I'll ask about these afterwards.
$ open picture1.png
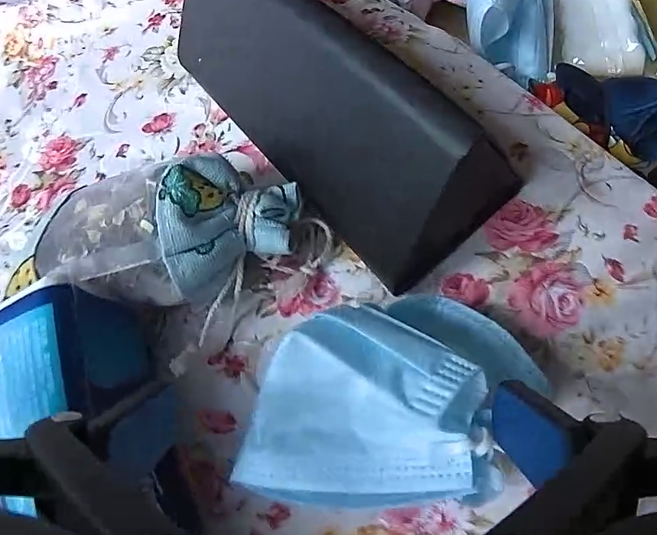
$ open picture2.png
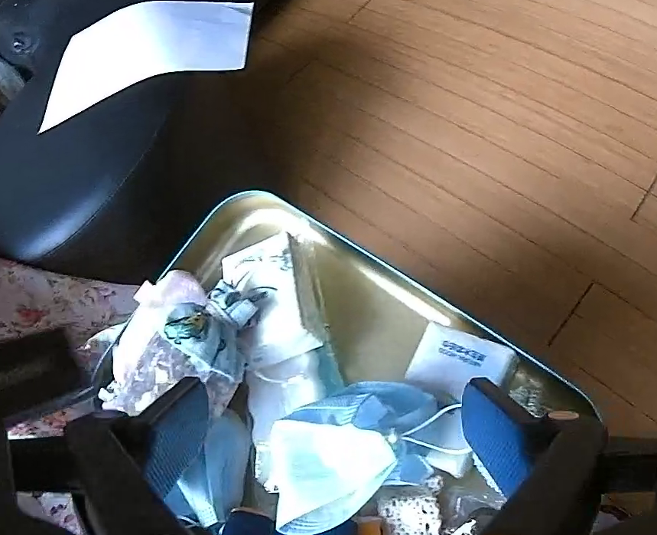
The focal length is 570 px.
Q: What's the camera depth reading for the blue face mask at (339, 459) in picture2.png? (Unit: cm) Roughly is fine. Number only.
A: 25
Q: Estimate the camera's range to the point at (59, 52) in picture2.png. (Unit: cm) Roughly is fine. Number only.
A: 68
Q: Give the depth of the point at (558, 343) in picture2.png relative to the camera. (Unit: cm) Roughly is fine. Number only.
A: 57
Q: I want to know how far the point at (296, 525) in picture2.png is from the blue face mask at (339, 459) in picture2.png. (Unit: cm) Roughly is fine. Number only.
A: 4
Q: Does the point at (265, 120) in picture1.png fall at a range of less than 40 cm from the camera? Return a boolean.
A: True
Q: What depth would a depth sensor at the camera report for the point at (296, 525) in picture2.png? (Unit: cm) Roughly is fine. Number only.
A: 25
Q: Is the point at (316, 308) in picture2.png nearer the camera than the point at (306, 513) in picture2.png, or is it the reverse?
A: point at (306, 513) in picture2.png
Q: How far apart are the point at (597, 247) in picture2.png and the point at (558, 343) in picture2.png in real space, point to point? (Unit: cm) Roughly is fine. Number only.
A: 12
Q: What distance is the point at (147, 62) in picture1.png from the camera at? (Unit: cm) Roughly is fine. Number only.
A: 27
